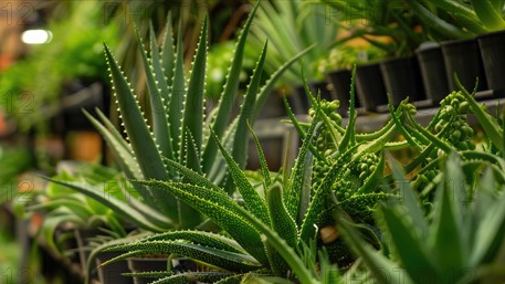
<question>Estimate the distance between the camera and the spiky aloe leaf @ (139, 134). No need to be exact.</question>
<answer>about 170 cm</answer>
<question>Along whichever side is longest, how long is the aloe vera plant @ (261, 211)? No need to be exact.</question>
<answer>about 33 cm</answer>
